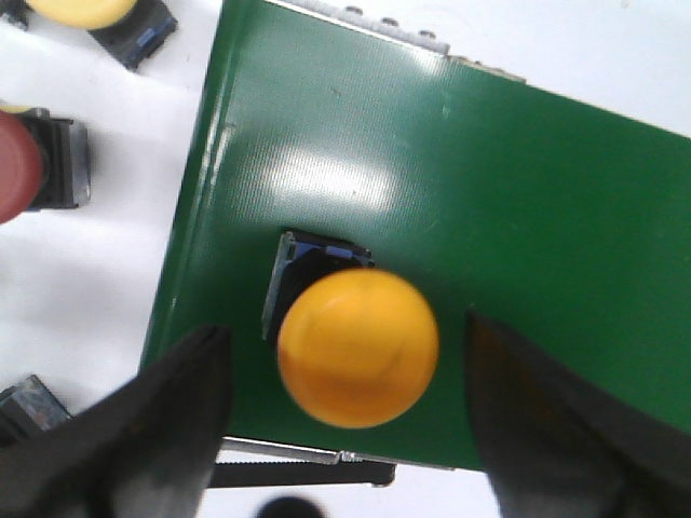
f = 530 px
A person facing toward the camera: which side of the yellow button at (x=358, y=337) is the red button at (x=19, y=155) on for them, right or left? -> Right.
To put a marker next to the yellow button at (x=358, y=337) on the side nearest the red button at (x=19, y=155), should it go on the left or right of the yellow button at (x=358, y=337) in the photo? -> Left.
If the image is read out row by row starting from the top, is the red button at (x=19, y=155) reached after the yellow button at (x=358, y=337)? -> No.
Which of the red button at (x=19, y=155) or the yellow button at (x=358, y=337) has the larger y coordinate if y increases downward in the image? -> The yellow button.
